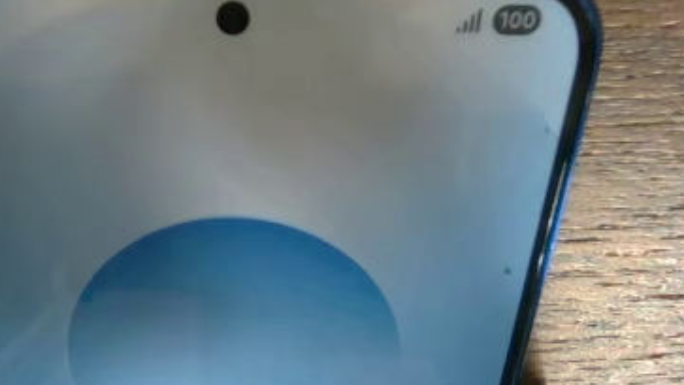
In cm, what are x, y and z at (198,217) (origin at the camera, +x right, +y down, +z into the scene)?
(-1.7, 0.3, 7.2)

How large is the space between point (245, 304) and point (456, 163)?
31 millimetres

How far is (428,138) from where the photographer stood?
7.2 centimetres

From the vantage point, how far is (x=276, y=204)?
0.237 feet

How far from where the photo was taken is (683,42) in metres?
0.079

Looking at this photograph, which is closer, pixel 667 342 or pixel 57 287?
pixel 57 287

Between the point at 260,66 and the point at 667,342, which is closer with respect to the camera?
the point at 260,66

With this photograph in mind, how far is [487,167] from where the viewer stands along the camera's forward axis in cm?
7.4

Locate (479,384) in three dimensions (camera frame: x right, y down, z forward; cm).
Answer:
(1.9, 2.6, 8.8)

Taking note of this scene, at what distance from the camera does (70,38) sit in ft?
0.202

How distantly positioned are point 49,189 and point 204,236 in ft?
0.063

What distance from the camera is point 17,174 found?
0.219ft

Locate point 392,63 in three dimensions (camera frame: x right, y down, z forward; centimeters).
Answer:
(0.5, -1.4, 6.8)

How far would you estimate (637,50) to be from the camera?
3.11 inches

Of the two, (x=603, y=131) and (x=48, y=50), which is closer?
(x=48, y=50)

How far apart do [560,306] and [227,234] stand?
0.050 meters

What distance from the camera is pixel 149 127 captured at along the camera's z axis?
0.066 m

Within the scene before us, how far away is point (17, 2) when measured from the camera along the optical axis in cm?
6.0

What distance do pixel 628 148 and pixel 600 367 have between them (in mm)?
35

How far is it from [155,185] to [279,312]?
0.075 feet
